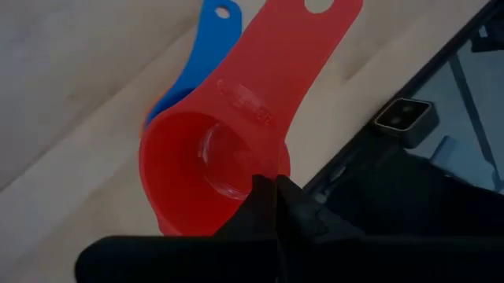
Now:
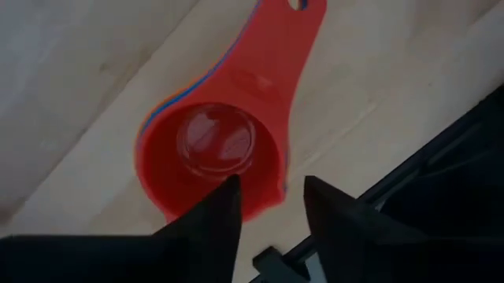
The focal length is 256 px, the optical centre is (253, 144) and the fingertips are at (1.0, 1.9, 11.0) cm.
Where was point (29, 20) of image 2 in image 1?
[8, 53]
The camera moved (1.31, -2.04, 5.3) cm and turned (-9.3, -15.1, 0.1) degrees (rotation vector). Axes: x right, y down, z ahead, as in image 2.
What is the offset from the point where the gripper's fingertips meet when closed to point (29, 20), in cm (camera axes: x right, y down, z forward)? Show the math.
Match in image 1: (8, 53)
Lens distortion: small
With the camera's turn undone = (8, 53) rotated by (9.3, 15.1, -0.1) degrees = (102, 26)
Disparity in x = 102 - 29 = 73 px
Pixels from centre = 102 - 253 = -151 px
Depth = (focal length × move right - pixels from centre × move ahead) / disparity = (256 × 1.31 - (-151) × 5.3) / 73 = (335.36 - (-800.3)) / 73 = 1135.66 / 73 = 15.6 cm
Right of the camera ≈ -13.8 cm
Down from the camera ≈ -7.7 cm
From the fingertips = (right, down, depth) - fingertips = (-13.8, -7.7, 15.6) - (1.0, 1.9, 11.0) = (-14.8, -9.6, 4.6) cm
If I closed now, would that point be between the fingertips? no
